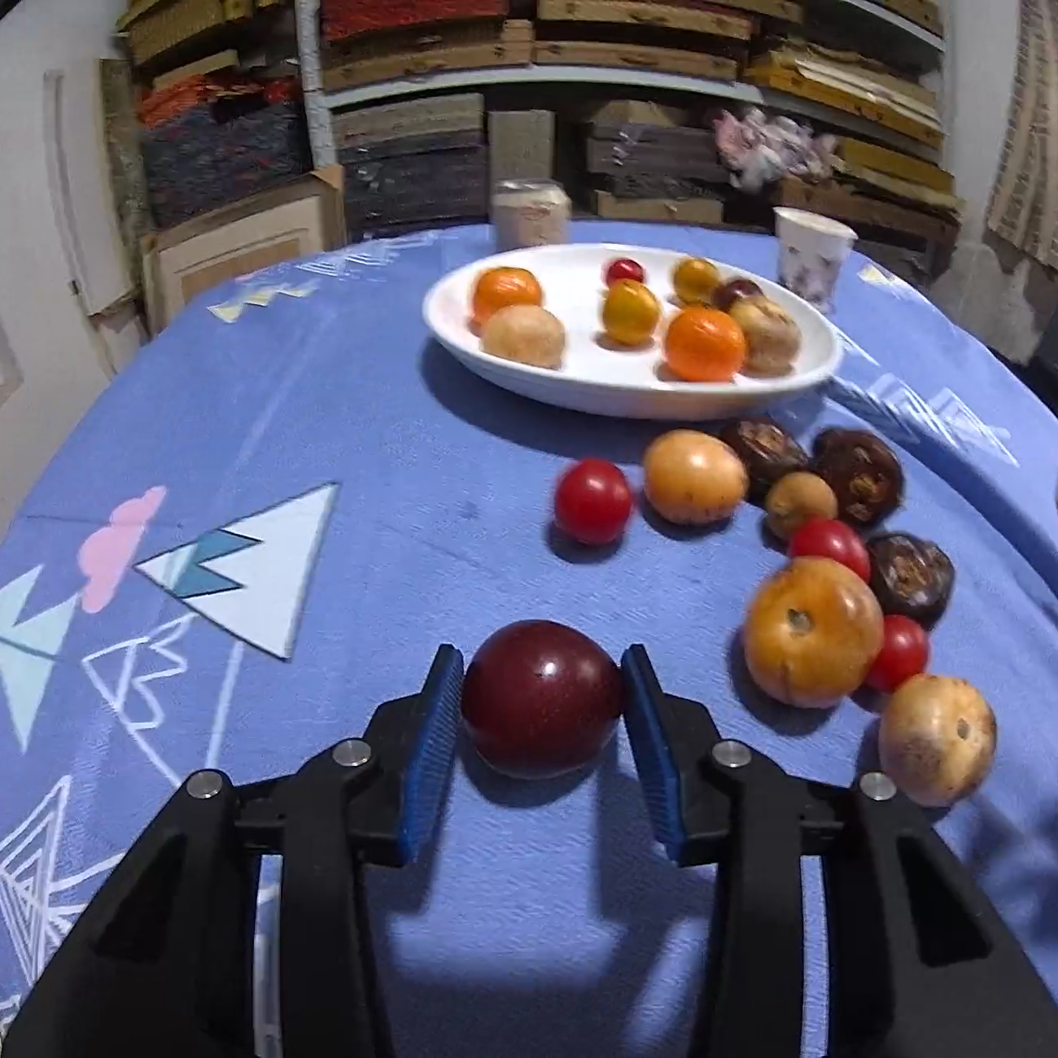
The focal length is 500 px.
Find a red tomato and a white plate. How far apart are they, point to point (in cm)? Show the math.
Red tomato: pixel (594, 497), depth ~ 17.0 cm
White plate: pixel (598, 380), depth ~ 19.6 cm
Gap across the image ~ 5.0 cm
Depth gap = 19.6 - 17.0 = 2.6 cm
Distance = sqrt(gap across the image**2 + depth gap**2) = sqrt(5.0**2 + 2.6**2) = 5.6 cm
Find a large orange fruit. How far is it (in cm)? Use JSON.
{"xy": [702, 339], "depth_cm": 22.9}
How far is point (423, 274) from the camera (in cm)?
41.7
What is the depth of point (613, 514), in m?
0.171
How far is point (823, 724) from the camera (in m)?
0.132
